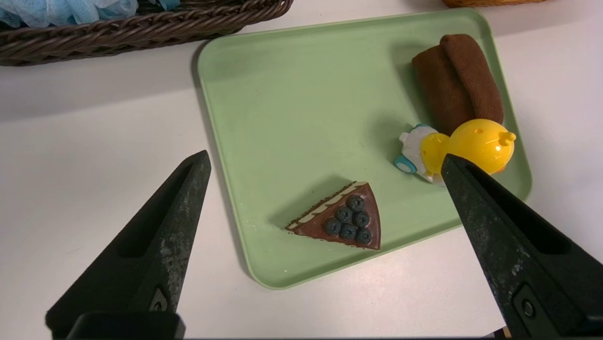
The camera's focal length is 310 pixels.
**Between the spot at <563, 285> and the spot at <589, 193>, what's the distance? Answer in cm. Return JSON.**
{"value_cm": 52.4}

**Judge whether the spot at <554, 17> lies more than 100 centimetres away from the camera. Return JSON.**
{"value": false}

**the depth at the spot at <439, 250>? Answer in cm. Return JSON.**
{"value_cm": 37.8}

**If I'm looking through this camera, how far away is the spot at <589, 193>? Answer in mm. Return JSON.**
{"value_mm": 448}

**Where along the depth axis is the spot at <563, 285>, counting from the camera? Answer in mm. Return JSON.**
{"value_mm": 67}

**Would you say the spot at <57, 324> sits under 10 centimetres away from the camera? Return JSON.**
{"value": true}

